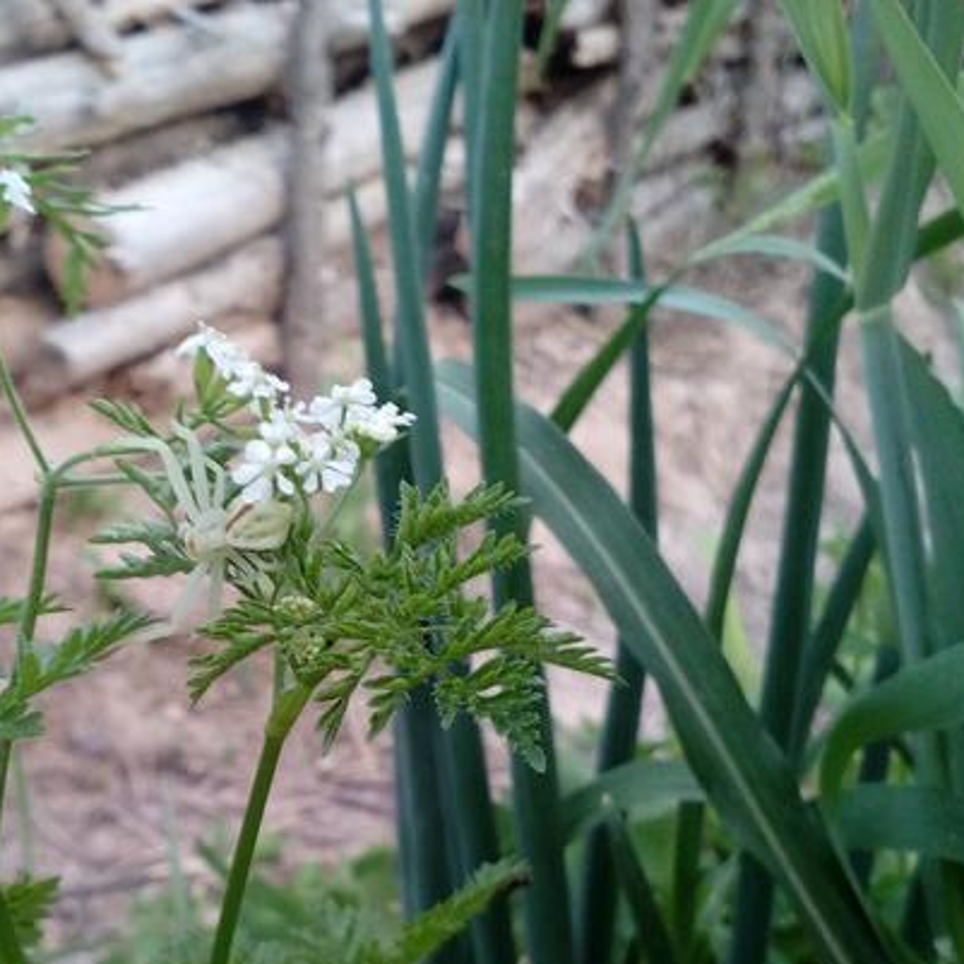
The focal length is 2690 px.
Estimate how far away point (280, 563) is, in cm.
32.7
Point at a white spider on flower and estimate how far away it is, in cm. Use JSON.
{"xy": [212, 527], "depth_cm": 32.2}
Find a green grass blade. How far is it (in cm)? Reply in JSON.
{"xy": [782, 662], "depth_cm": 45.2}
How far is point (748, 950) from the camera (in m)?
0.454
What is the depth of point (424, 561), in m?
0.331
